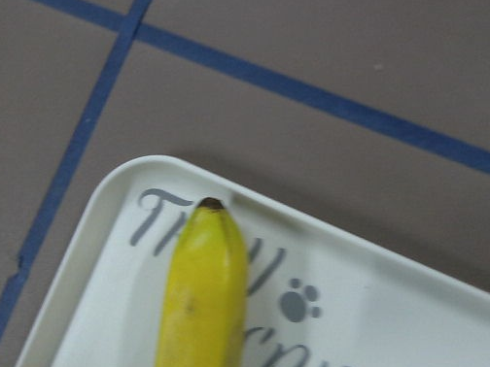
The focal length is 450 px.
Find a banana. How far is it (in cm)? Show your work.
Pixel: (204, 309)
Edges: (165, 290), (245, 299)
Apparent size = sqrt((245 - 165)**2 + (299 - 290)**2) = 81 px
True size ~ 3.3 cm
Distance from the camera = focal length * true size / apparent size = 450 * 3.3 / 81 = 18.3 cm
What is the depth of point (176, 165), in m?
0.213
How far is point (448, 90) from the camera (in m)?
0.206
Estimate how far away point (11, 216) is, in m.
0.237
